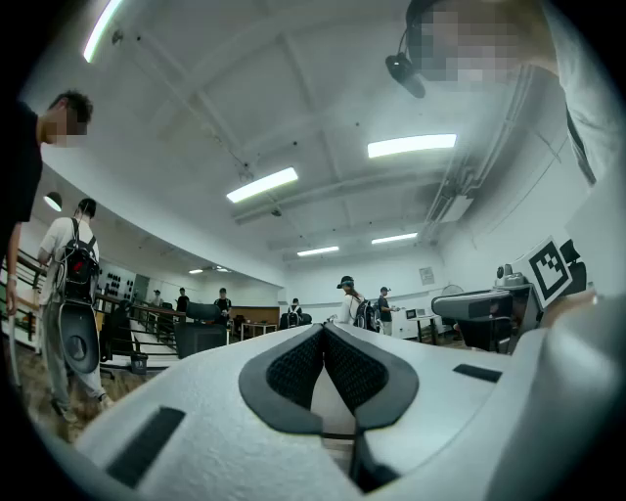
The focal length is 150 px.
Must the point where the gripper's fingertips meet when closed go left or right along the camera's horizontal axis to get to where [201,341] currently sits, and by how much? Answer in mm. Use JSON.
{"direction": "left", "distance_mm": 929}

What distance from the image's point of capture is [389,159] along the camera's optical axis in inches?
92.85

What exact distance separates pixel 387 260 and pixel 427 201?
7.439 ft

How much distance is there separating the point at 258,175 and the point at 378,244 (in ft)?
13.06

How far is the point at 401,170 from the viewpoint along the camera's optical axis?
2.37m

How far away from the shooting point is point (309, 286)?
5.25 metres

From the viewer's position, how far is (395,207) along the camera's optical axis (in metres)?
3.44

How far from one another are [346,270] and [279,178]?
387.0 centimetres

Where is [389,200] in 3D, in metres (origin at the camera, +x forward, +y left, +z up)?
(3.226, -1.693, 1.202)

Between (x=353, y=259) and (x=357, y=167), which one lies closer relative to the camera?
(x=357, y=167)

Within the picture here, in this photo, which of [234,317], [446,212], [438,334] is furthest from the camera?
[234,317]

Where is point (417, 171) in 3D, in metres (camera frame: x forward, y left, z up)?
(2.266, -1.835, 1.471)

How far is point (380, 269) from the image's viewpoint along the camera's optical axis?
4660mm

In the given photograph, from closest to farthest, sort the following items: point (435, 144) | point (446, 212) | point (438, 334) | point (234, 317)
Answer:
point (435, 144), point (446, 212), point (438, 334), point (234, 317)

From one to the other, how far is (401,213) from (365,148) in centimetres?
216.3

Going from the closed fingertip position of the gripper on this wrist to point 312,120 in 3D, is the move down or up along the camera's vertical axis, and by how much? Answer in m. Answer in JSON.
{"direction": "up", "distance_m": 2.022}

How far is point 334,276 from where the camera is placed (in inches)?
200.12

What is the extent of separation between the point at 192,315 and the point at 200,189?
117.77 inches

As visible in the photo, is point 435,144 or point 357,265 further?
point 357,265

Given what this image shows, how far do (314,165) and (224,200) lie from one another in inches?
89.11

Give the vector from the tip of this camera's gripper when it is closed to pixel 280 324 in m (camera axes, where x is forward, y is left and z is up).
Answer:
(4.853, 1.405, -2.645)

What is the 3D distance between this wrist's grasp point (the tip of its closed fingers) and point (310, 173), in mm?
3037

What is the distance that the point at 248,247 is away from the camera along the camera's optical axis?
13.103ft

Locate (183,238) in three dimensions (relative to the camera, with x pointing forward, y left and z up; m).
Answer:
(2.237, 2.578, 0.233)

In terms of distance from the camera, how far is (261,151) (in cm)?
221.1

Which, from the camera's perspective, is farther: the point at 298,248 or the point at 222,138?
the point at 298,248

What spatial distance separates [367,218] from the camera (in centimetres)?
386.0
